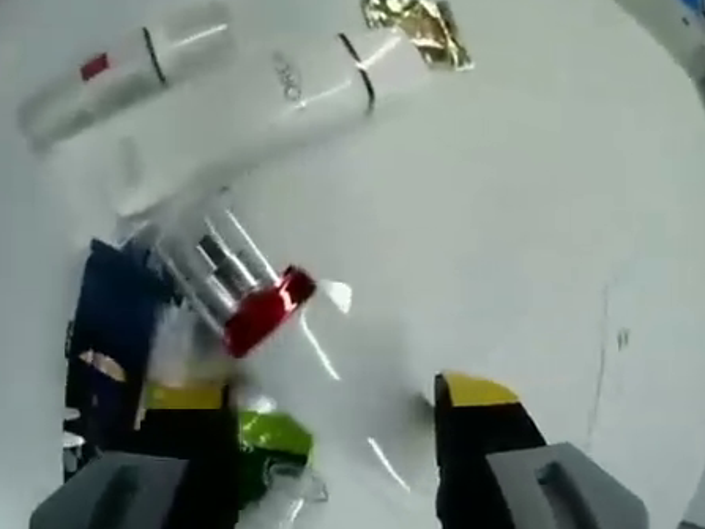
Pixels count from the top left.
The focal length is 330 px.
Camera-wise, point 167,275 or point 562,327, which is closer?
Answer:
Looking at point 167,275 and point 562,327, what sits nearer the lens is point 167,275.
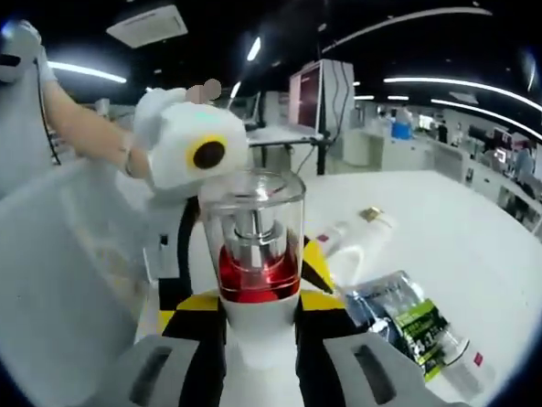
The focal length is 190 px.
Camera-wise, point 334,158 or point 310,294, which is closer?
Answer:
Looking at point 334,158 and point 310,294, what sits nearer the lens is point 310,294.
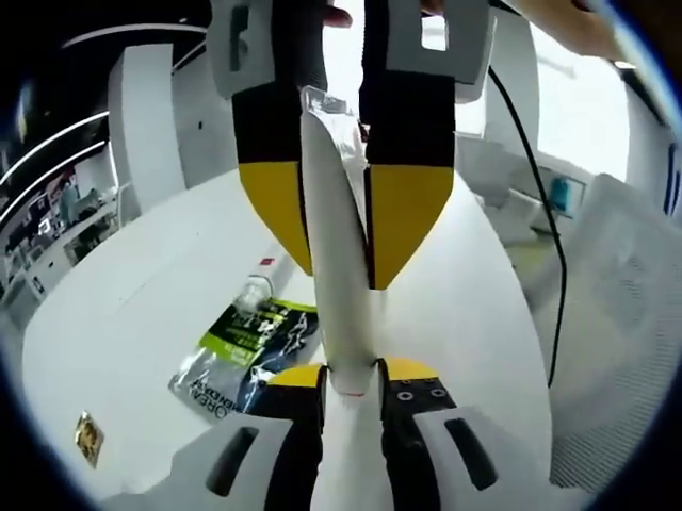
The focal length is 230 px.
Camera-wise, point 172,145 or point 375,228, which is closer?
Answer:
Looking at point 172,145 and point 375,228, what sits nearer the lens is point 375,228.
